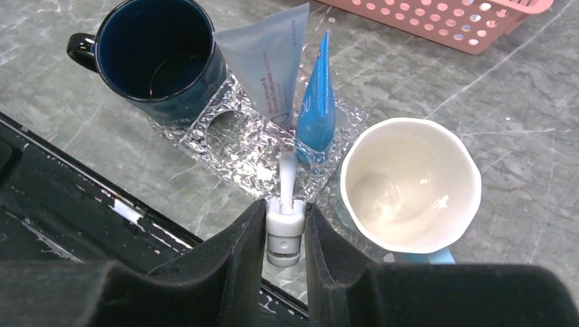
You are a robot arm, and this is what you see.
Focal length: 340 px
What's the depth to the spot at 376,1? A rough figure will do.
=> About 31 cm.
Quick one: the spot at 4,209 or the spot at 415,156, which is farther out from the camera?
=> The spot at 4,209.
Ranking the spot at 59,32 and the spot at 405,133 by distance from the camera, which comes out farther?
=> The spot at 59,32.
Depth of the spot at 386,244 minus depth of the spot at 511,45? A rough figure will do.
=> About -15 cm.
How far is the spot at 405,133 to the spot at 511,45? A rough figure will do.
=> About 22 cm.
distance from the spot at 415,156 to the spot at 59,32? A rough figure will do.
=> About 37 cm.
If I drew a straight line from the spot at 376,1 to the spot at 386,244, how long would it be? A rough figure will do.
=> About 23 cm.
